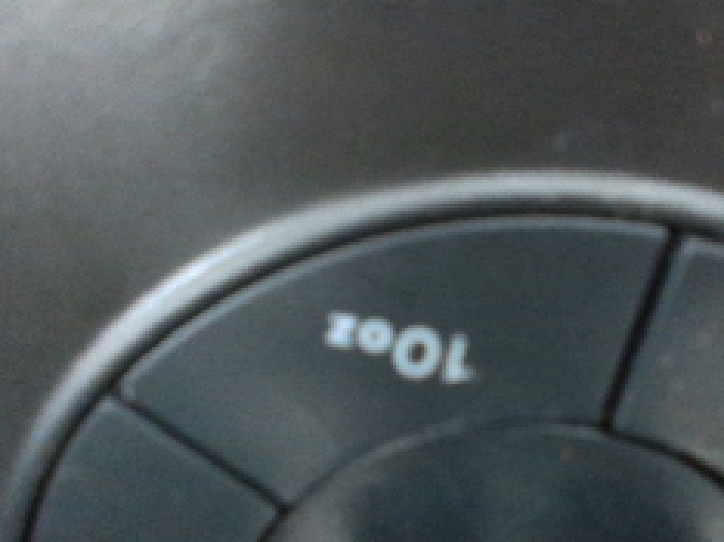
**camera to the point at <255, 339> distance pls
Answer in m.**
Approx. 0.053 m

**What's the camera's distance to the point at <570, 441> in m?**
Approx. 0.055 m

**depth of the point at <595, 17>
Answer in m.**
Approx. 0.046 m

**what is distance between the point at <150, 487> and the point at <570, 441>
Answer in m.**
Approx. 0.025 m

